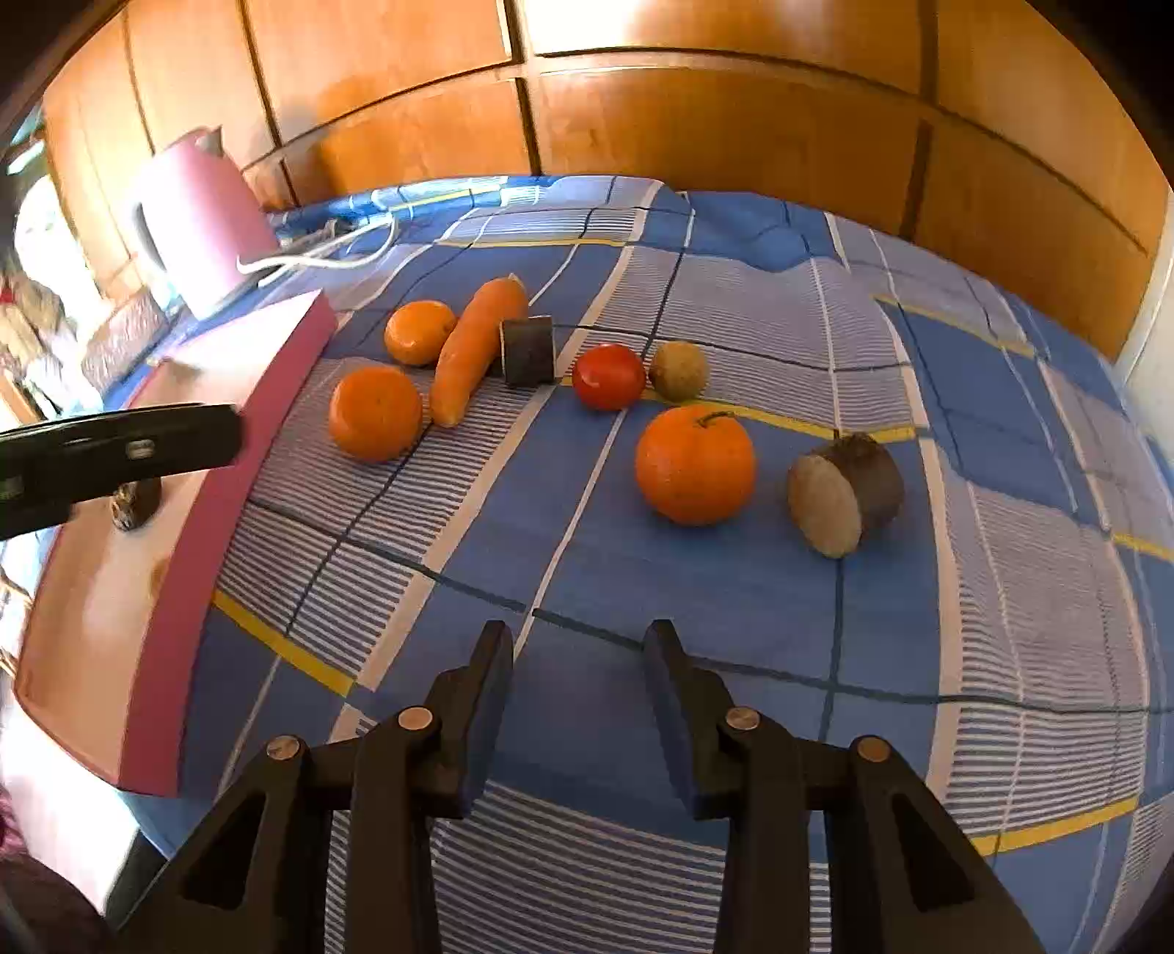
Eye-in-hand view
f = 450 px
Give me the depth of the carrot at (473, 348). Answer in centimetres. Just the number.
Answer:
19.6
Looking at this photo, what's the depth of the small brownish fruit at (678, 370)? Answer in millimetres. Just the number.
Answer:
175
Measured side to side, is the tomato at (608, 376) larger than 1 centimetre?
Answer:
Yes
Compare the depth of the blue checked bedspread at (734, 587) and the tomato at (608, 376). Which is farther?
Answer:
tomato
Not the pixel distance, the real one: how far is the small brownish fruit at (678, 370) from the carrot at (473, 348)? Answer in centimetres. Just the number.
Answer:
9.3
